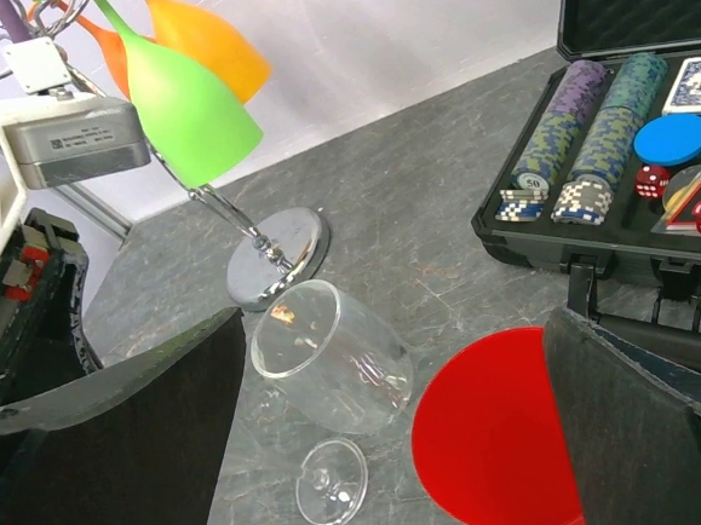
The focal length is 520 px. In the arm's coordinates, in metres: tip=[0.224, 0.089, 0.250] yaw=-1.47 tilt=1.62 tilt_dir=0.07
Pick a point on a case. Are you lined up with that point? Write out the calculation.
Case: pixel (678, 11)
Going straight down, the gripper lands at: (513, 440)
Offset right in the picture ≈ 0.180 m
Offset up in the picture ≈ 0.367 m
Picture right, in the arm's axes = (cos(yaw), sin(yaw)) = (cos(-1.47), sin(-1.47)) = (0.101, -0.995)
Picture up, in the arm's axes = (-sin(yaw), cos(yaw)) = (0.995, 0.101)
Move = offset right · picture right + offset up · picture up = 0.180 · (0.101, -0.995) + 0.367 · (0.995, 0.101) = (0.383, -0.142) m
Target = tip + move = (0.224, 0.089) + (0.383, -0.142) = (0.607, -0.053) m
Length of the move = √(0.383² + (-0.142)²) = 0.408 m
Lined up (within 0.02 m)? 0.408 ≥ 0.02, so no
